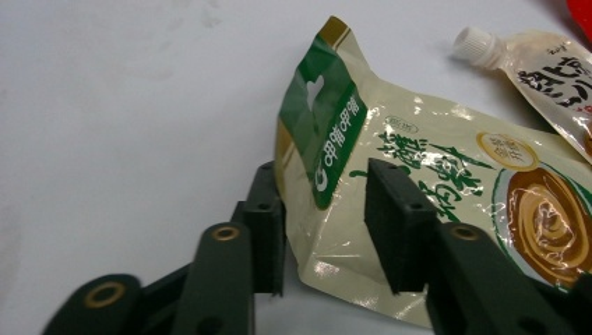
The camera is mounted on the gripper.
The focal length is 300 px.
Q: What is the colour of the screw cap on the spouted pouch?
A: White
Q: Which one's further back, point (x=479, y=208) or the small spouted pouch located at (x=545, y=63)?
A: The small spouted pouch located at (x=545, y=63).
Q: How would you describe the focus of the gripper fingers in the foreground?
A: Somewhat blurred
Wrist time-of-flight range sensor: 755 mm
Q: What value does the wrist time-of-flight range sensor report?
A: 755 mm
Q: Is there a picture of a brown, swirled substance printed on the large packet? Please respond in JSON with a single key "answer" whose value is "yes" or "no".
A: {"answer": "yes"}
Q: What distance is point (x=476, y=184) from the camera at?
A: 5.8in.
